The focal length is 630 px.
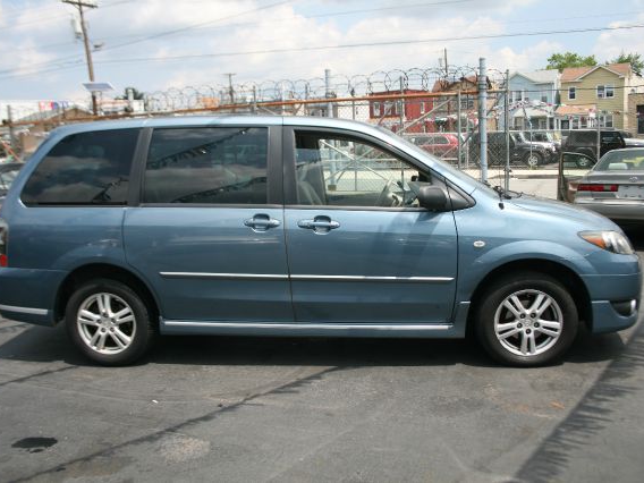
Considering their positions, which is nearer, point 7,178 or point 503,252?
point 503,252

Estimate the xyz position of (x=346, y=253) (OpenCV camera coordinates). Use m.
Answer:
(0.17, 0.08, 4.45)

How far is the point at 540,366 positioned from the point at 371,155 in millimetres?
2000

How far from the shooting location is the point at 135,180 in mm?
4713

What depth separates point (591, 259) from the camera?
442cm

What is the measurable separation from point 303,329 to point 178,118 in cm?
188

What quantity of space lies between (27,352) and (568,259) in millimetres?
4407

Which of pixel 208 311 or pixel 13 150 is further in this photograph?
pixel 13 150

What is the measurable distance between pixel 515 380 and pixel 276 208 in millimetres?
2075

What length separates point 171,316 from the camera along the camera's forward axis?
4753 mm

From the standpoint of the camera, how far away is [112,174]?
15.7 ft

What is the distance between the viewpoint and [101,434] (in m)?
3.72

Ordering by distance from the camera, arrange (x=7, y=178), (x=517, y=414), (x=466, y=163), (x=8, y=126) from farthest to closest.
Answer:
(x=8, y=126), (x=466, y=163), (x=7, y=178), (x=517, y=414)

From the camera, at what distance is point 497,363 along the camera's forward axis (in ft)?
15.3

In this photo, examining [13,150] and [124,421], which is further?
[13,150]

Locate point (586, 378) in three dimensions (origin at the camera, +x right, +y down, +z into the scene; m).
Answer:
(1.85, 0.96, 4.43)

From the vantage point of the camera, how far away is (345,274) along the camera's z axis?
448cm

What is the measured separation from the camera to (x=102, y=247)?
463 cm

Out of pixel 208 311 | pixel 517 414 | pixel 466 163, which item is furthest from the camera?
pixel 466 163

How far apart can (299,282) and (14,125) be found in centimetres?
1624

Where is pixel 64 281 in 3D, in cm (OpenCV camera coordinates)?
(-198, 31, 479)

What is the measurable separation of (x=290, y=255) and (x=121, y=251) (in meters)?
1.27

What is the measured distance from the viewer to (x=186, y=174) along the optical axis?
469 cm
